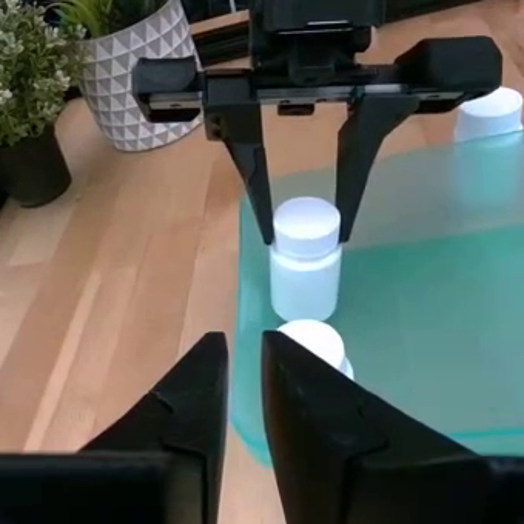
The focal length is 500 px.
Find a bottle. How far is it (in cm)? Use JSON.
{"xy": [307, 251], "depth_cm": 27.6}
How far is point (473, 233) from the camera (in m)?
0.333
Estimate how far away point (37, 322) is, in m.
0.399
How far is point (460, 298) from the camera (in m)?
0.300
